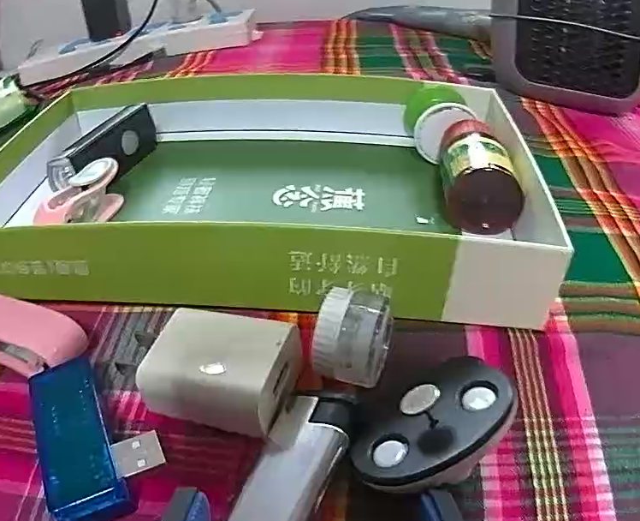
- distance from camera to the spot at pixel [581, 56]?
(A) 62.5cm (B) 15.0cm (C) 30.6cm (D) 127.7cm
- C
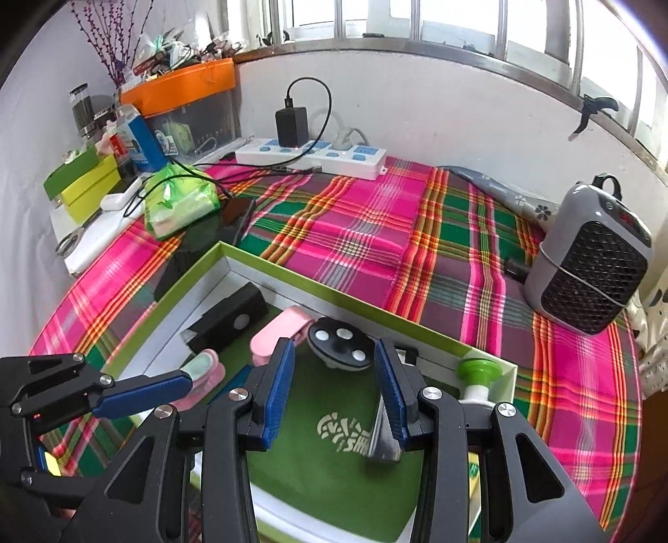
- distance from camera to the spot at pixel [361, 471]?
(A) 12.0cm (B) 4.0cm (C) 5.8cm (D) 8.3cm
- A
